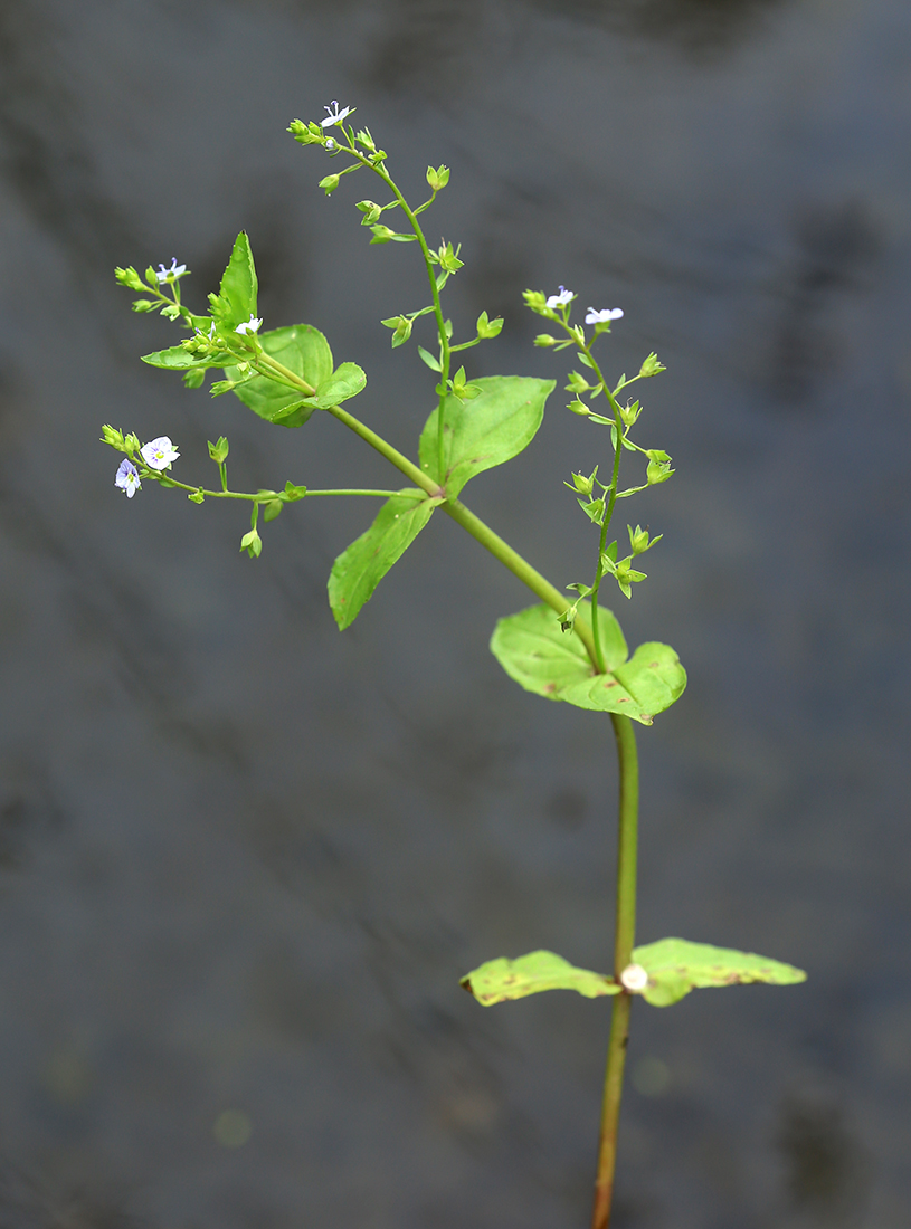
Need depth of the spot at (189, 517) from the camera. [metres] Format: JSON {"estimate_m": 0.308}
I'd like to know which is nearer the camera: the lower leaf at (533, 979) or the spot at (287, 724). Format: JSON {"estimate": "lower leaf at (533, 979)"}
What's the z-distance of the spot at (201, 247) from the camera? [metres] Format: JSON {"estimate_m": 0.315}
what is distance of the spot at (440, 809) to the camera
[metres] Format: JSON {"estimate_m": 0.295}
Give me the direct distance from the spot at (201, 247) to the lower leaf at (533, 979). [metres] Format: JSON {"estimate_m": 0.156}
